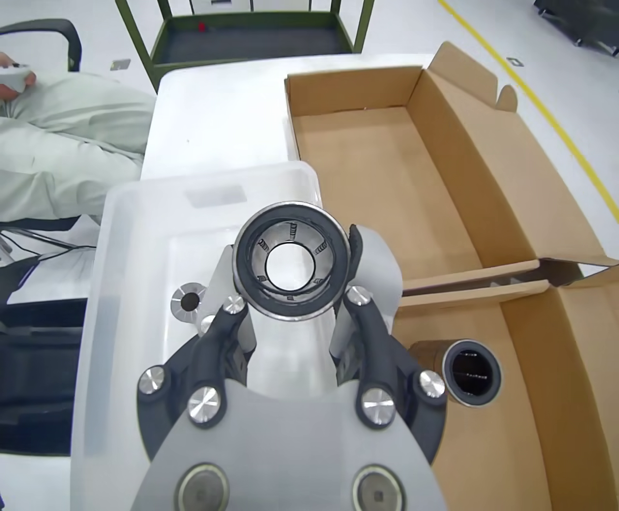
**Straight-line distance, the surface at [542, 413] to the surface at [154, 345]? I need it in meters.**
0.415 m.

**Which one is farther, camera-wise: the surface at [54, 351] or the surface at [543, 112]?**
The surface at [543, 112].

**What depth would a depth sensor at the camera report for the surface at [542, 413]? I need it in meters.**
0.209 m.

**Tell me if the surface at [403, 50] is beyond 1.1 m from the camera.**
Yep.

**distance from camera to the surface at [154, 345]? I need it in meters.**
0.248 m.

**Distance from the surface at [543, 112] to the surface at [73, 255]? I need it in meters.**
2.433 m.

